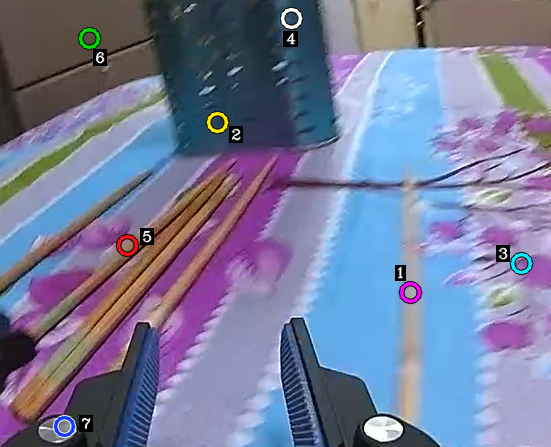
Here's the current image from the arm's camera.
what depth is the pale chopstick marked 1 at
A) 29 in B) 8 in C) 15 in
B
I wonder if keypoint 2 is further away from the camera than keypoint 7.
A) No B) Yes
B
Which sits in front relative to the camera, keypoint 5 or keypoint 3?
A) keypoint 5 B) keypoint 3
B
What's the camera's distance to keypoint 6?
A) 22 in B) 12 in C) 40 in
C
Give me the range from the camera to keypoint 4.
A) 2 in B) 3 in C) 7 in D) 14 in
D
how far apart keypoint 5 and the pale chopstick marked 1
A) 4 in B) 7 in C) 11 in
B
